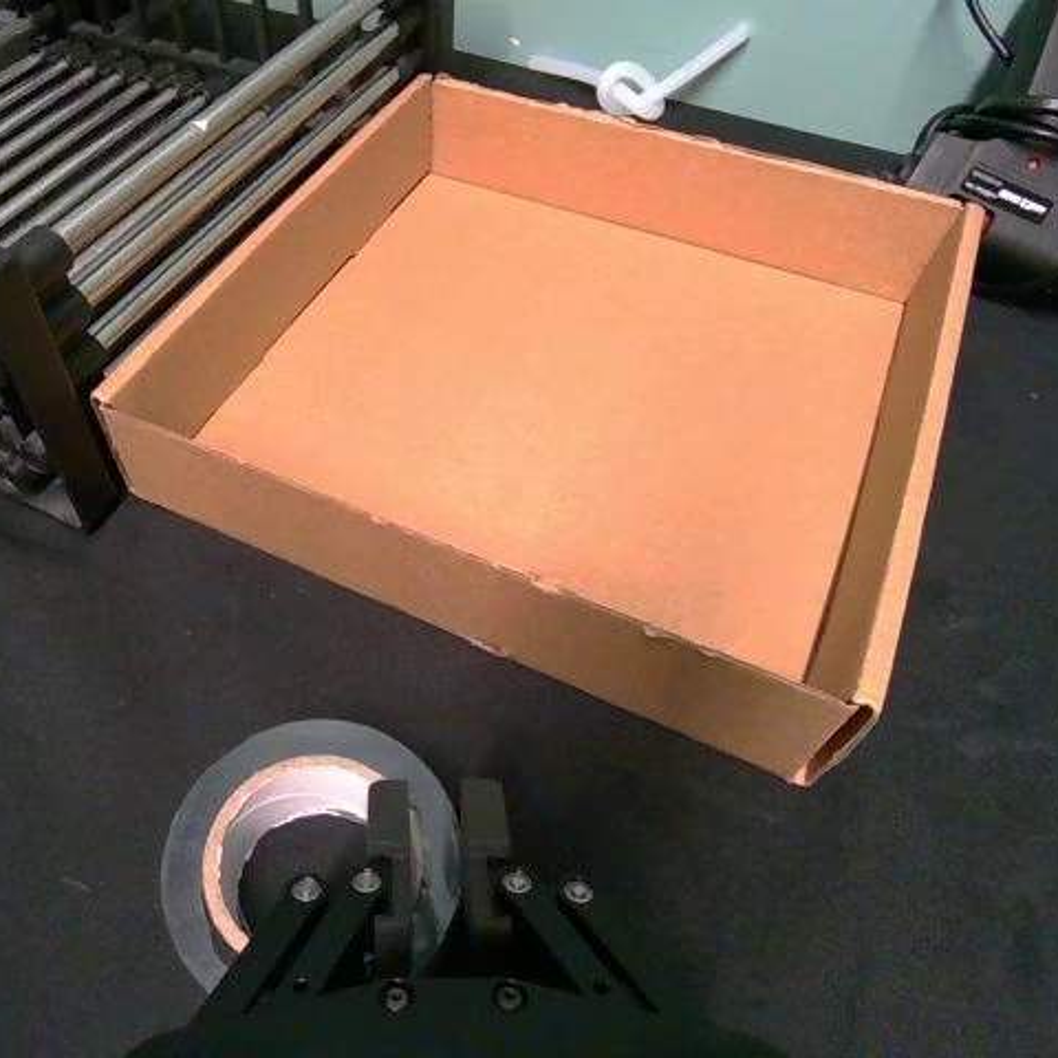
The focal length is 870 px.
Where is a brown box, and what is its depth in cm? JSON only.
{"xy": [578, 384], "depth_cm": 28.5}
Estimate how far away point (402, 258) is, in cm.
32.7
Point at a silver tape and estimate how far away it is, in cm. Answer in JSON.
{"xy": [303, 770], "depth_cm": 19.0}
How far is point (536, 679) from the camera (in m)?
0.220
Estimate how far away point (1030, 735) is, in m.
0.208
